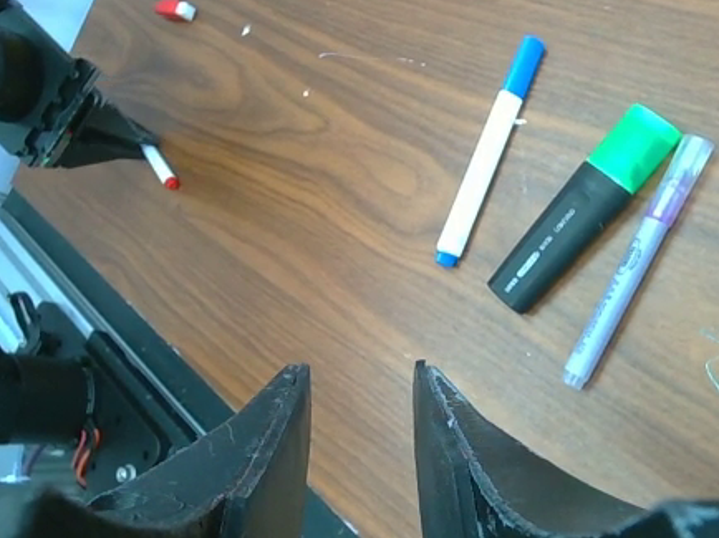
Q: In this frame rotated by 180 degrees, is the green cap near column 640, row 141 to the left or right of the blue cap near column 529, row 57?
A: left
Q: If you faced the camera, which of your ears, left or right, would be nearer to the green cap near column 640, row 141?
A: left
Q: Cropping in from just one edge, from which edge, bottom or top, would the green cap near column 640, row 141 survive longer than the blue cap near column 529, row 57?
A: top
Q: Which side edge, left or right, would the blue cap near column 529, row 57 leave the frame through if it took the longest horizontal path out?
A: left
